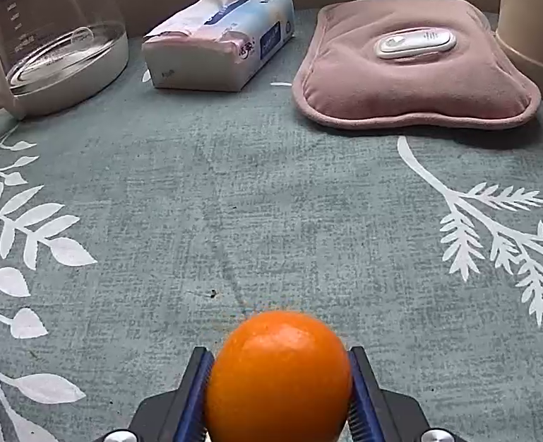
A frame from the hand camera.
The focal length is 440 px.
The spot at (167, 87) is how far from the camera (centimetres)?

Close to 36.5 centimetres.

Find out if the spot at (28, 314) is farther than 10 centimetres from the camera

yes

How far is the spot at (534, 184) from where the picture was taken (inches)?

The camera is 8.5 inches from the spot at (534, 184).

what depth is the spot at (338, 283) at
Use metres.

The depth is 0.191 metres.

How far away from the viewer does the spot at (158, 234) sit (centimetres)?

Maybe 23.0 centimetres.

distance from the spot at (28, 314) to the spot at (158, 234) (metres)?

Best guess: 0.085 metres.

